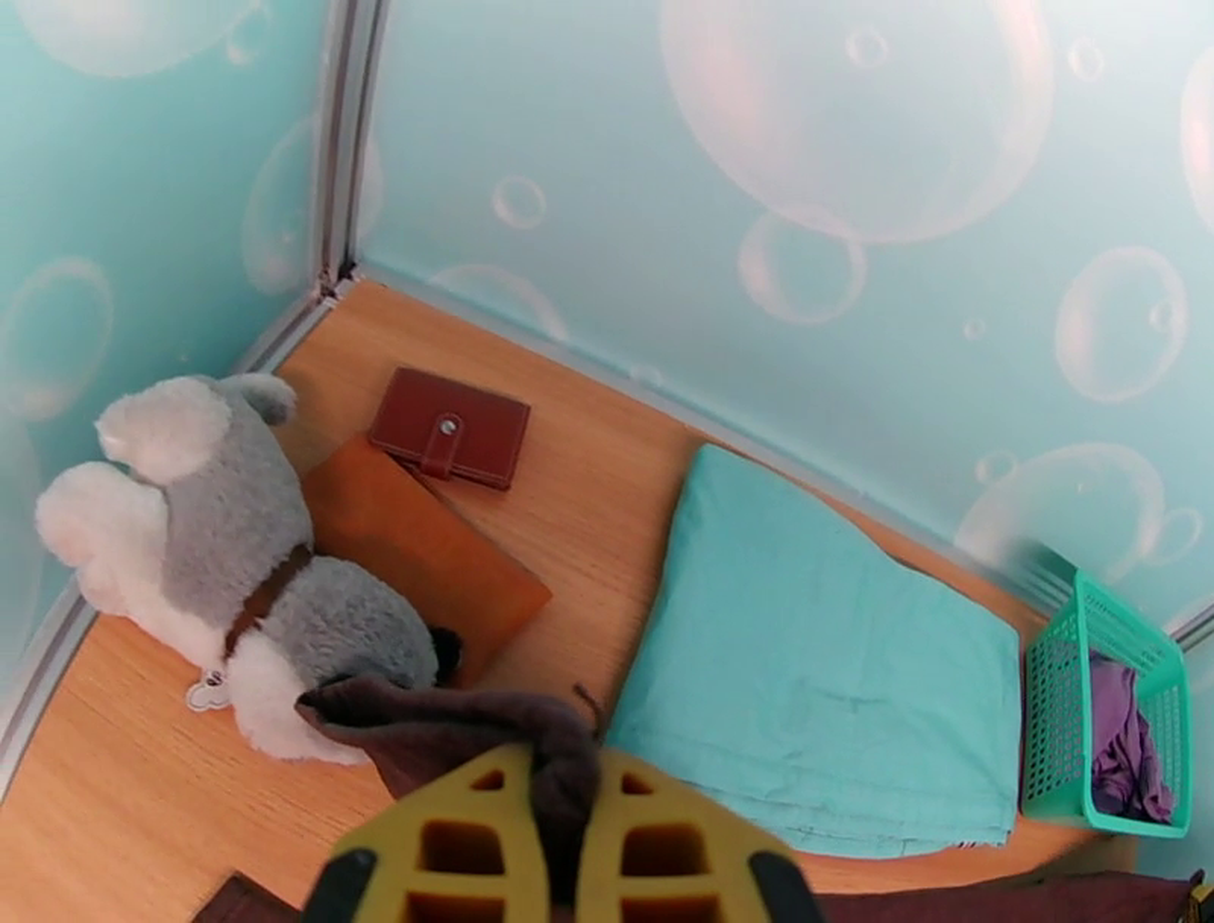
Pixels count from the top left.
- Compared with the brown wallet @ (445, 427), is the grey-and-white plush toy further right or left in the photo?
- Left.
- Does the width of the brown wallet fall short of 230mm? Return a boolean.
- True
- When the grey-and-white plush toy is the comparison point, does the brown wallet sit farther from the camera or closer to it?
- Farther.
